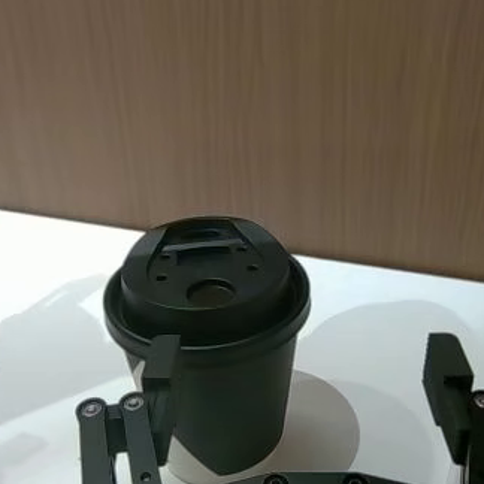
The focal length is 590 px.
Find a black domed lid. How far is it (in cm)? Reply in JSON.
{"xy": [212, 281], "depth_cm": 24.7}
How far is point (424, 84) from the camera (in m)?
0.38
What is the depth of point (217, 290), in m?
0.24
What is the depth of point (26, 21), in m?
0.46
